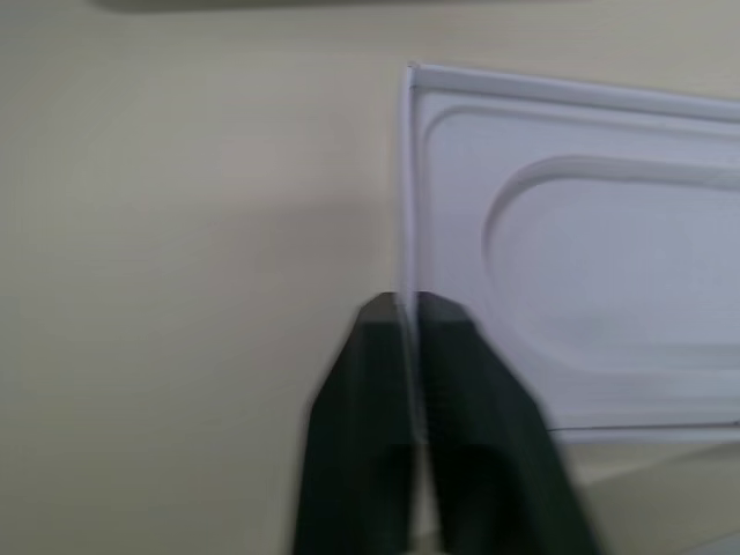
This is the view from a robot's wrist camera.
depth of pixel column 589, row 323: 107 millimetres
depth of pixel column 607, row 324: 107 millimetres
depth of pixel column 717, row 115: 128 millimetres
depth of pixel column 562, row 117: 123 millimetres
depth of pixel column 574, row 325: 106 millimetres
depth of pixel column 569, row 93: 124 millimetres
